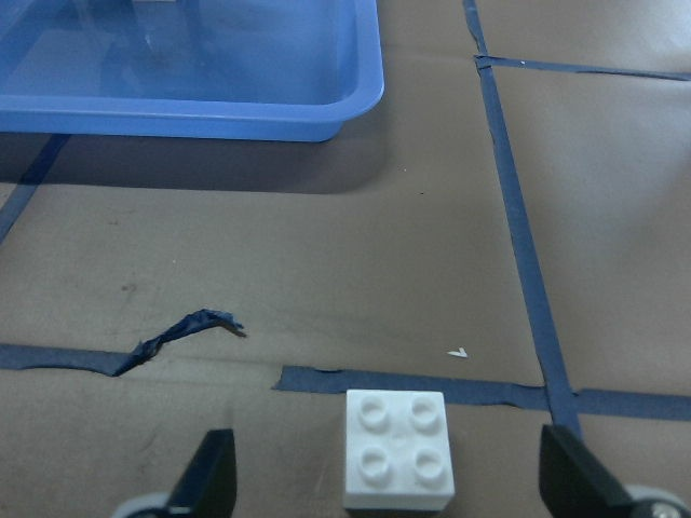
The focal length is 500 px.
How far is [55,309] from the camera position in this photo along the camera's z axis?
20.0 centimetres

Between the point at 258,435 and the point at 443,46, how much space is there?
29.4cm

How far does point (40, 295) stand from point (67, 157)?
88 millimetres

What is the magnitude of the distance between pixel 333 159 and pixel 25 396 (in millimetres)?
173

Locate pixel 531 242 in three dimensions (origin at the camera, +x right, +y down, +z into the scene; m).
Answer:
(0.085, -0.006, 0.237)

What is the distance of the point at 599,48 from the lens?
1.195 ft

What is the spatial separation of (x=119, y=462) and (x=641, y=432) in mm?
182

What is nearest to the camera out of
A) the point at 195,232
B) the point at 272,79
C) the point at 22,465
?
the point at 22,465

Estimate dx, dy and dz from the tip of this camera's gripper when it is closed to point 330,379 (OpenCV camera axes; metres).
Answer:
(-0.019, -0.014, 0.027)

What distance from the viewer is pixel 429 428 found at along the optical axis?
15.6 cm

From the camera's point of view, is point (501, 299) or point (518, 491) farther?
point (501, 299)

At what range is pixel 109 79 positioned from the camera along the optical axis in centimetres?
30.5

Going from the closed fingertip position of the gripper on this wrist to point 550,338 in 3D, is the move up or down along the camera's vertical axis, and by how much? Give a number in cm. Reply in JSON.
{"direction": "up", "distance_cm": 2.6}

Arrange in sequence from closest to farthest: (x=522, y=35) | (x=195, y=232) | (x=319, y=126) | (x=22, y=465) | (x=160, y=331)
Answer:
1. (x=22, y=465)
2. (x=160, y=331)
3. (x=195, y=232)
4. (x=319, y=126)
5. (x=522, y=35)

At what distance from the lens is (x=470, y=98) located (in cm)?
31.3

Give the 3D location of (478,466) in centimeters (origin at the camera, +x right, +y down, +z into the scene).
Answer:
(4.3, 7.2, 16.9)

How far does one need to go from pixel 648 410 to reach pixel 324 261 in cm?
13.9

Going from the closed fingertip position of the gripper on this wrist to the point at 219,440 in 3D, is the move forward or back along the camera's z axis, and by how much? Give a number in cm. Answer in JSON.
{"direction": "back", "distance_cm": 2.3}

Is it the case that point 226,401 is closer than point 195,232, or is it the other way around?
point 226,401

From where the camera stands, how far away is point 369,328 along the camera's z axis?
202 mm

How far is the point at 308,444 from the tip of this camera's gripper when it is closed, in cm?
2.9

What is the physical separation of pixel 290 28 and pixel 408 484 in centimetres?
31.8

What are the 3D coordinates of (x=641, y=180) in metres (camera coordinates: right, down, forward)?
(0.157, -0.041, 0.270)

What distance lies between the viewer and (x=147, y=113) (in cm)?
23.4

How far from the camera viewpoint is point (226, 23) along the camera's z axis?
1.175 ft

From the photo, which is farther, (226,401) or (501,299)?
(501,299)

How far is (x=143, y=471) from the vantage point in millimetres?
163
